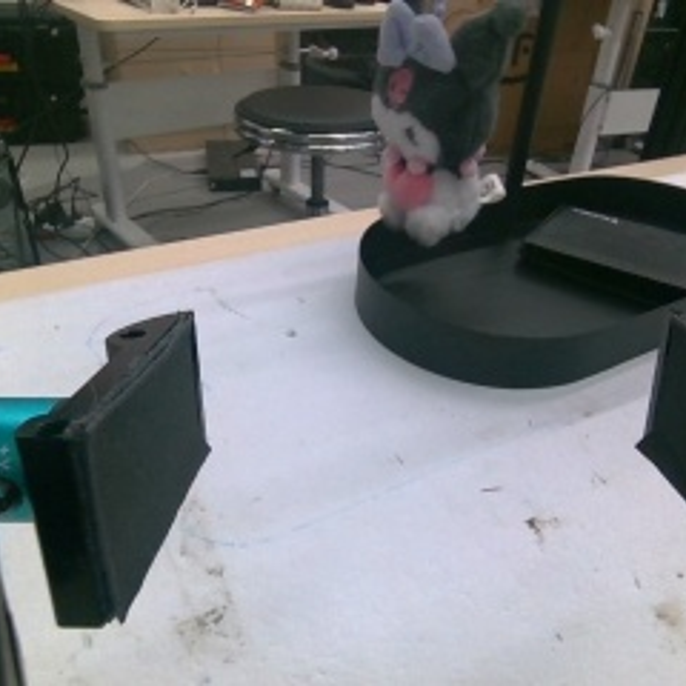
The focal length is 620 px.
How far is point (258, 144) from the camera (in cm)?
109.9
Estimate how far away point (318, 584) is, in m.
0.20
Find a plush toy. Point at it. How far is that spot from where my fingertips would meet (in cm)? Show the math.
Where the fingertips would meet: pixel (424, 384), depth ≈ 11.4 cm
Plush toy: pixel (435, 75), depth ≈ 30.7 cm
Ahead = object depth - fingertip depth = 30.7 - 11.4 = 19.3 cm
Right of the fingertips ≈ 2.2 cm
Down from the fingertips ≈ -14.0 cm
Distance = √(ahead² + right² + down²) = √(19.3² + 2.2² + (-14.0)²) = 23.9 cm
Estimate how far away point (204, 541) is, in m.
0.21
